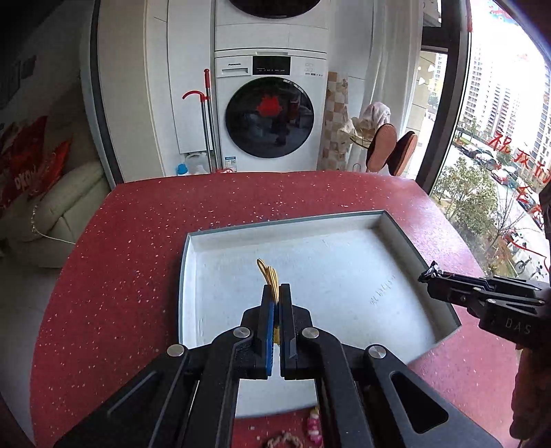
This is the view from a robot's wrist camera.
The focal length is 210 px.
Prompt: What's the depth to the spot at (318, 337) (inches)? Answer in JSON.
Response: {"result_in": 2.9}

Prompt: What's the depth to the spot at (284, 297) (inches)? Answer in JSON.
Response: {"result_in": 4.2}

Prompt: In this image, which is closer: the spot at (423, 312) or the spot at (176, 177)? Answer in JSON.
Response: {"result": "spot at (423, 312)"}

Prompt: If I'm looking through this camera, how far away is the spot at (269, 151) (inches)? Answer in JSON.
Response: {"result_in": 47.6}

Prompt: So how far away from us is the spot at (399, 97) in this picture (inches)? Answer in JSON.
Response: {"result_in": 31.2}

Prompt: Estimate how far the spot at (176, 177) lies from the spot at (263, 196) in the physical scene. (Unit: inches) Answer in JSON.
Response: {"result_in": 8.7}

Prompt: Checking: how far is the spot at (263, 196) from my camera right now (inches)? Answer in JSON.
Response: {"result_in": 15.1}

